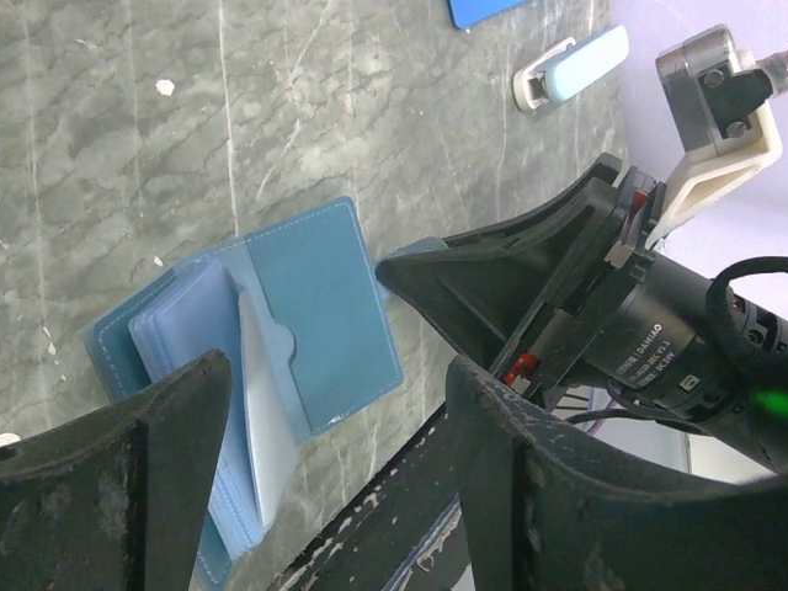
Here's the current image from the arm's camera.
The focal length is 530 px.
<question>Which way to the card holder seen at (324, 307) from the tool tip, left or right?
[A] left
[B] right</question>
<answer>A</answer>
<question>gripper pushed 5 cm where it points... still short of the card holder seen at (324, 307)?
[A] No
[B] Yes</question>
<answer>B</answer>
